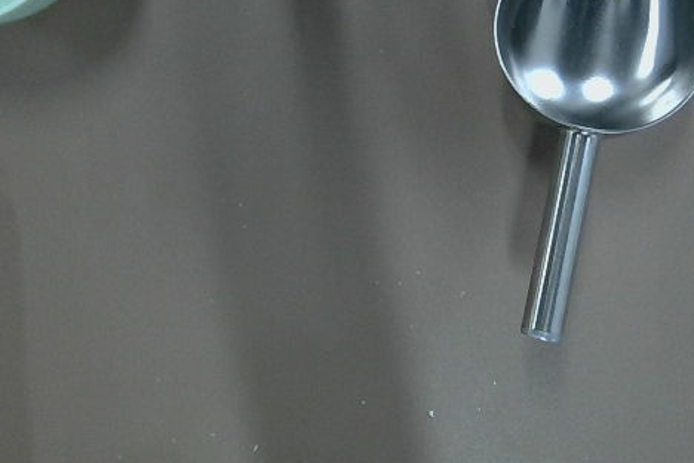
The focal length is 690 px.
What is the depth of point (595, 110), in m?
0.313
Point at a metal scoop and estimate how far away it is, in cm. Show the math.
Location: (605, 0)
Edge pixels: (519, 93), (691, 93)
Span in the image = 691 - 519 = 172 px
Physical span ≈ 7.5 cm
Depth = focal length × physical span / span in the image = 690 × 7.5 / 172 = 30.1 cm
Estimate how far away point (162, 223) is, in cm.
36.9
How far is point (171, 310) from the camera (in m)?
0.371
